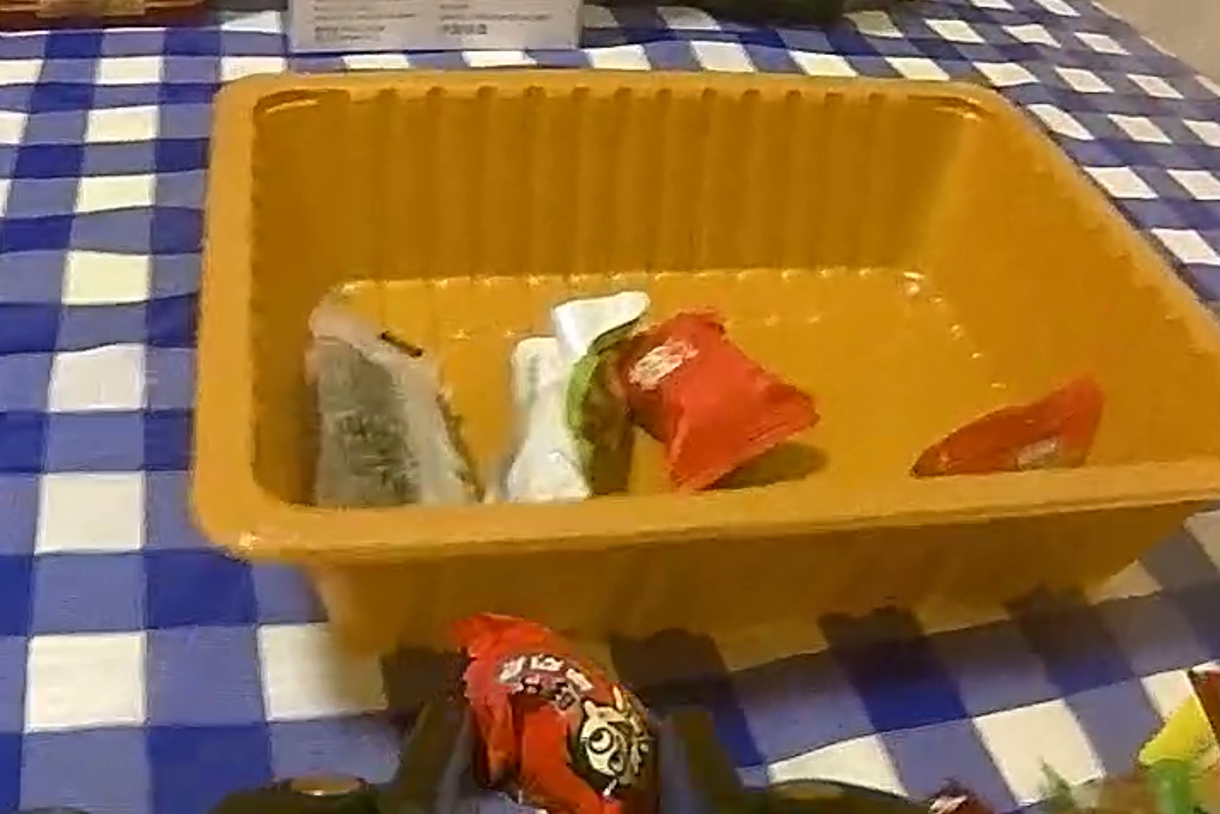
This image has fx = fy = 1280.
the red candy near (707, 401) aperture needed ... 4 cm
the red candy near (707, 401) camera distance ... 34 cm
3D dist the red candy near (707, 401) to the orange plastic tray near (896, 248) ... 15 cm
